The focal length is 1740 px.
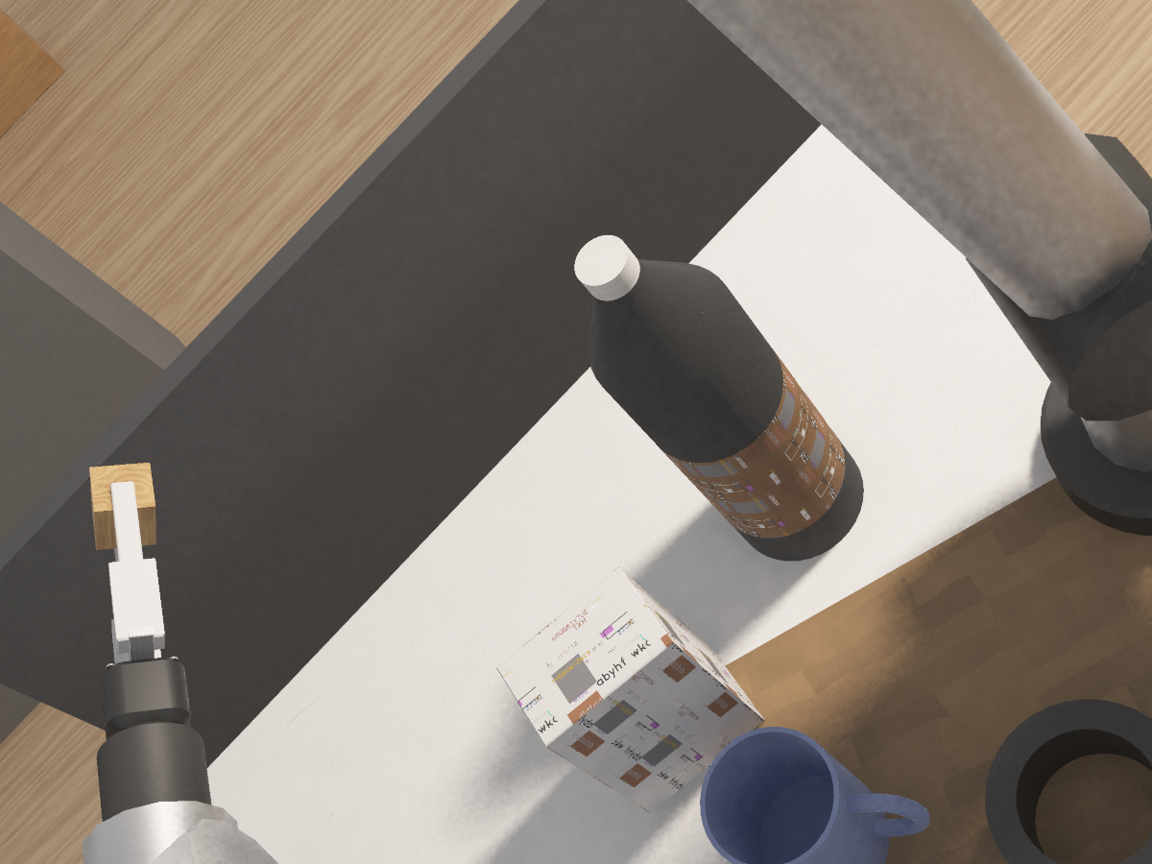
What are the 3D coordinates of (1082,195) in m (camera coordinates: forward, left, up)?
(0.784, -0.228, 0.106)

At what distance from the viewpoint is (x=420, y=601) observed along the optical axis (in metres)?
1.242

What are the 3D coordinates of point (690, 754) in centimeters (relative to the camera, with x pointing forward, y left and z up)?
(106.7, -7.0, -19.7)

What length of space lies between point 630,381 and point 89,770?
1.518 metres

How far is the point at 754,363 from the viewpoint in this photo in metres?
0.963

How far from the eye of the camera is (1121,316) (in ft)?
2.724

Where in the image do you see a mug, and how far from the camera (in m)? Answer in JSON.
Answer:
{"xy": [792, 804], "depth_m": 1.051}

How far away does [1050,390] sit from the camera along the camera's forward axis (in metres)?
1.061

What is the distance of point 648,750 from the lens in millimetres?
1037

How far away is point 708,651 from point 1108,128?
3.736 ft

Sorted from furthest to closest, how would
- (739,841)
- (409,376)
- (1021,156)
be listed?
(409,376) → (739,841) → (1021,156)

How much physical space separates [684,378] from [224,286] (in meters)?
1.687

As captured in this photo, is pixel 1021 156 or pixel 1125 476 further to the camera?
pixel 1125 476

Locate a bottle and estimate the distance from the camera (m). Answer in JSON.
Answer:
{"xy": [718, 400], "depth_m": 0.951}

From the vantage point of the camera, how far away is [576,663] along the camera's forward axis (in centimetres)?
98.9

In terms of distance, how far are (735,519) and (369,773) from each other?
322mm

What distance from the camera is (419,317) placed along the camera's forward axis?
51.48 inches

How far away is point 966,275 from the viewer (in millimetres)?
1162

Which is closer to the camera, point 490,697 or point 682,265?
point 682,265
